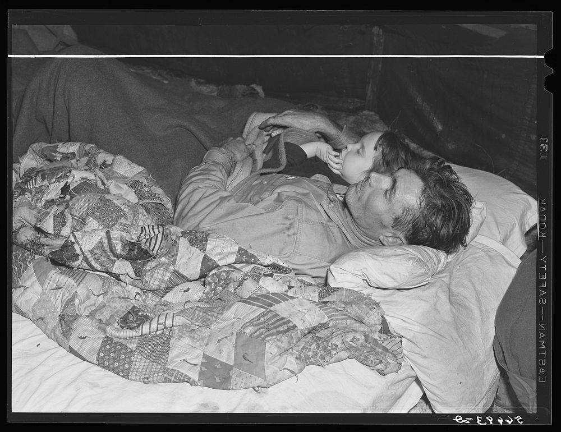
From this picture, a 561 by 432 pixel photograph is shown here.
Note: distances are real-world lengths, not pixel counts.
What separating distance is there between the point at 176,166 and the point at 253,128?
0.85ft

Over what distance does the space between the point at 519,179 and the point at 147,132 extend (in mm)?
1045

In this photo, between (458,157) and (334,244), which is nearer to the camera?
(334,244)

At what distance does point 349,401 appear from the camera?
0.98m

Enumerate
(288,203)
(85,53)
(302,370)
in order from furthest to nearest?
1. (85,53)
2. (288,203)
3. (302,370)

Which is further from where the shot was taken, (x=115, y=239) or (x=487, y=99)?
(x=487, y=99)

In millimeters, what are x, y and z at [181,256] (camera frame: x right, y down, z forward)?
(-219, 89, 1077)

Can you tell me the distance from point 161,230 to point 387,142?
62 centimetres

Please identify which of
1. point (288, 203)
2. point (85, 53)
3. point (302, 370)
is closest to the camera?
point (302, 370)

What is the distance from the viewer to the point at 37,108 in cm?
139

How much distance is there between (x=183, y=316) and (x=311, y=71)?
3.25 ft

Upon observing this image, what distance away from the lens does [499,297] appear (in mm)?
1135

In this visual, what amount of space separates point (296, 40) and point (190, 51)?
1.14 ft

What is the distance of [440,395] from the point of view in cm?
104

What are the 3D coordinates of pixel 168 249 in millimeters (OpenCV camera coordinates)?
(-247, 74, 1077)

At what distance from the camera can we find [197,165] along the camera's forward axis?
4.33ft

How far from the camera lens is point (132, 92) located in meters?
1.38

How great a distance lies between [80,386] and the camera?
95 centimetres

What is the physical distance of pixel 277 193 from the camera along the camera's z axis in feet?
3.96

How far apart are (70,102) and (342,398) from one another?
1044mm

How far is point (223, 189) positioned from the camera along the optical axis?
1.21 m

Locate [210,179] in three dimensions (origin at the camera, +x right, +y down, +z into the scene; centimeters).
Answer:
(-17, -9, 122)
